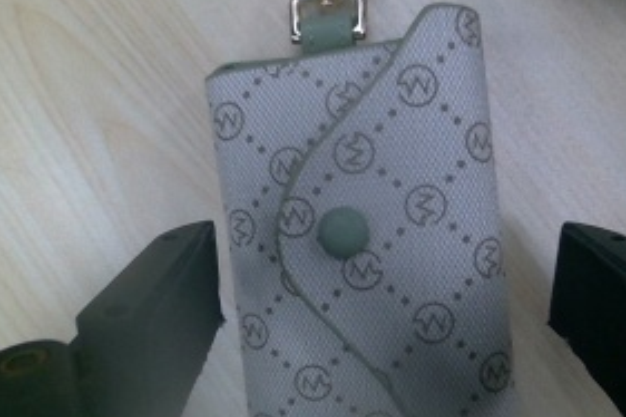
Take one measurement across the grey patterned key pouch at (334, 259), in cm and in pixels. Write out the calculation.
Real span ~ 5.9 cm
Edge pixels: (235, 270), (499, 243)
Span in the image = sqrt((499 - 235)**2 + (270 - 243)**2) = 265 px
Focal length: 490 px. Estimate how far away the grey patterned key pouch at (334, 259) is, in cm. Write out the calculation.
Distance from the camera = focal length * real span / span in the image = 490 * 5.9 / 265 = 10.9 cm
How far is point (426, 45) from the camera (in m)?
0.098
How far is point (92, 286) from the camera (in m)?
0.140
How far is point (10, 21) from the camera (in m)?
0.138
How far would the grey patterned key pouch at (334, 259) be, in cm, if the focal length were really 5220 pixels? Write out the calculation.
Distance from the camera = focal length * real span / span in the image = 5220 * 5.9 / 265 = 116.2 cm
